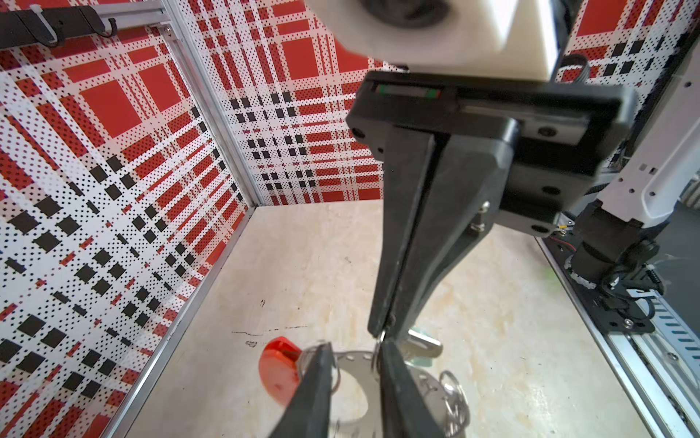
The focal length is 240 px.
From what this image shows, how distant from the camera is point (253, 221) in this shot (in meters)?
0.69

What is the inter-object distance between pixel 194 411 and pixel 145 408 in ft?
0.28

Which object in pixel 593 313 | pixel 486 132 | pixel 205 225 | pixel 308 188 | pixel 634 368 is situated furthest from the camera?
pixel 308 188

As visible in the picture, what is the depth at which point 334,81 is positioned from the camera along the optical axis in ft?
1.86

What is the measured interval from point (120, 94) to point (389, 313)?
585mm

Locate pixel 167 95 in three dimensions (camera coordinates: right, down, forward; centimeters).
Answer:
(-39.6, -23.8, 51.8)

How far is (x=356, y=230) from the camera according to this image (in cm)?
61.3

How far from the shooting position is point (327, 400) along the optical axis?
0.08 meters

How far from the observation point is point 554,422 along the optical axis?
312 mm

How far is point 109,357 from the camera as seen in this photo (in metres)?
0.42

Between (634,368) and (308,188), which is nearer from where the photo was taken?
(634,368)

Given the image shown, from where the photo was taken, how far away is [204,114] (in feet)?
2.00

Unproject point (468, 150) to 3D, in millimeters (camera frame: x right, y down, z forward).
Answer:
(39, -22, 86)

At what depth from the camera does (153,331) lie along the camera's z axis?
1.603ft

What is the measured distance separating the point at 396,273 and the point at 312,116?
599mm

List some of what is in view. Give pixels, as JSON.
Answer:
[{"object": "key", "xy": [423, 347]}]

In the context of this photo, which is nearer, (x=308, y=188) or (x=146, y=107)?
(x=146, y=107)

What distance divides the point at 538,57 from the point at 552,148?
3.5 centimetres
